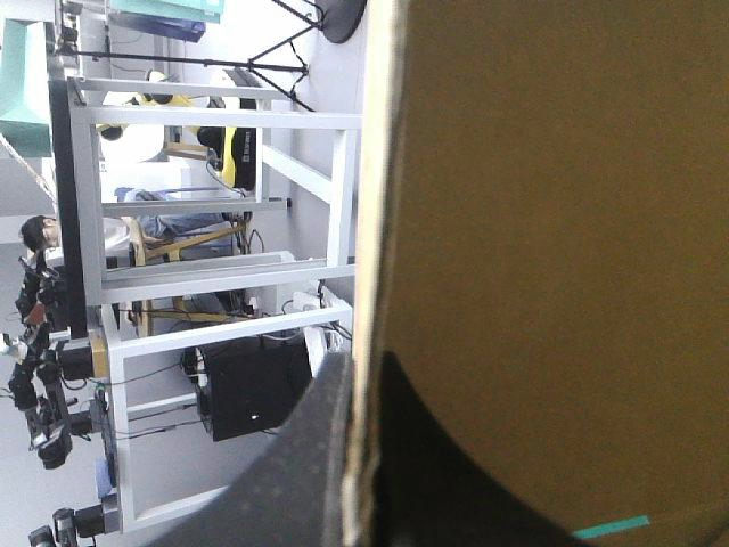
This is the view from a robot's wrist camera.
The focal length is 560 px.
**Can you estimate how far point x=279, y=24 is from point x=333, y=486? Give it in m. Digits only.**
3.51

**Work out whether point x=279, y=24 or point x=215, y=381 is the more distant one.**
point x=279, y=24

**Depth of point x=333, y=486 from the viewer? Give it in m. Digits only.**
0.07

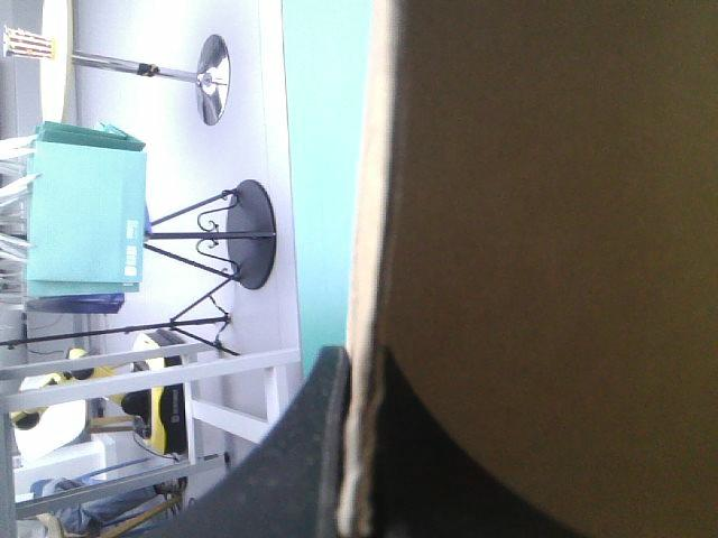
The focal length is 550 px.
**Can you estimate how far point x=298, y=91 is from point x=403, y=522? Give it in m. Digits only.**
0.46

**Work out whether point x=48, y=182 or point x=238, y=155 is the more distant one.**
point x=238, y=155

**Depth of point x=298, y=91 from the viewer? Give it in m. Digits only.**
0.49

